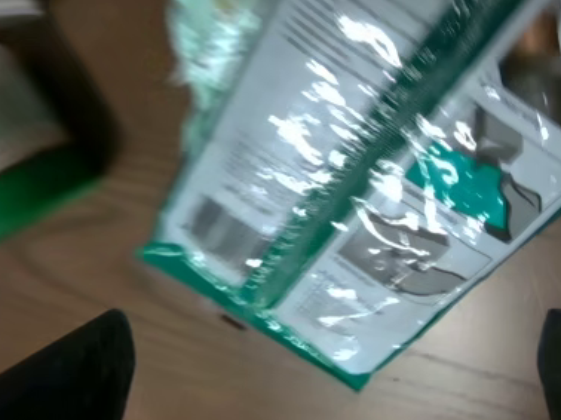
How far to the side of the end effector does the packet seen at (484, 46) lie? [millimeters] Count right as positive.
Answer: +50
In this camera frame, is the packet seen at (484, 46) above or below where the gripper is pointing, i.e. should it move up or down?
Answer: up
